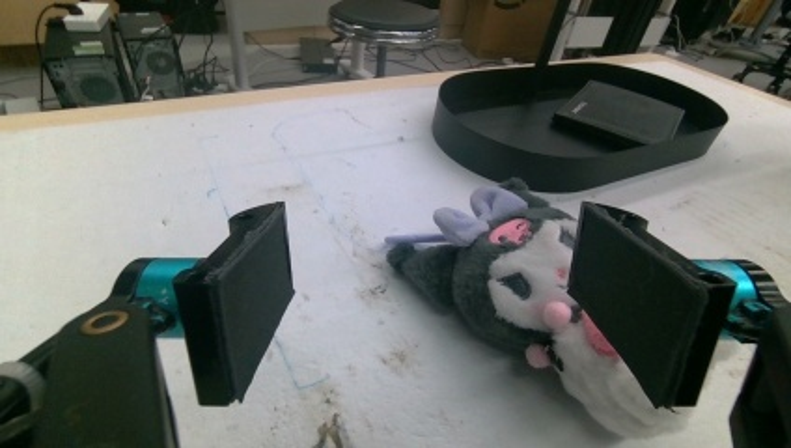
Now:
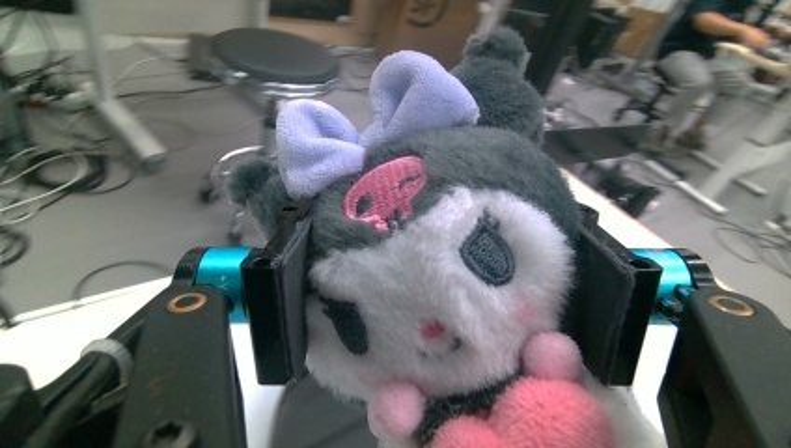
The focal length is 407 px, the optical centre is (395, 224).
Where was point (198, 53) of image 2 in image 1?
[307, 52]
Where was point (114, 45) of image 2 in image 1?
[244, 51]
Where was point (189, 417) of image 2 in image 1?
on the gripper
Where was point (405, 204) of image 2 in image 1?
moved
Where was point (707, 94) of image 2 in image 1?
out of view
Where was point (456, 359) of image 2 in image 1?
out of view
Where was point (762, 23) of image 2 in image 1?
out of view
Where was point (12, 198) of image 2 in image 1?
hidden
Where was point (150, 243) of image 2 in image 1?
hidden
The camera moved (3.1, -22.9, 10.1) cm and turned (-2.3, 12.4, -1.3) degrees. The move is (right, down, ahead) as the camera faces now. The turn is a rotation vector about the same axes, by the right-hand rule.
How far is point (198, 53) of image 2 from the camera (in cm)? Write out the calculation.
Same point in image 1: (307, 52)
Lens distortion: small
With the camera's turn undone = (307, 52) rotated by (2.3, -12.4, 1.3) degrees = (211, 15)
Parallax in y = 15 − 53 = -38 px
Pixels from centre = 15 − 224 = -209 px
Depth = (focal length × move down − pixels from centre × move ahead) / parallax = (407 × (-22.9) − (-209) × 10.1) / (-38) = (-9320.3 − (-2110.9)) / (-38) = -7209.4 / (-38) = 189.7 cm
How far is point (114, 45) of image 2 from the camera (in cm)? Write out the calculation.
Same point in image 1: (244, 51)
Lens distortion: small
With the camera's turn undone = (244, 51) rotated by (2.3, -12.4, 1.3) degrees = (134, 5)
Parallax in y = 5 − 45 = -40 px
Pixels from centre = 5 − 224 = -219 px
Depth = (focal length × move down − pixels from centre × move ahead) / parallax = (407 × (-22.9) − (-219) × 10.1) / (-40) = (-9320.3 − (-2211.9)) / (-40) = -7108.4 / (-40) = 177.7 cm
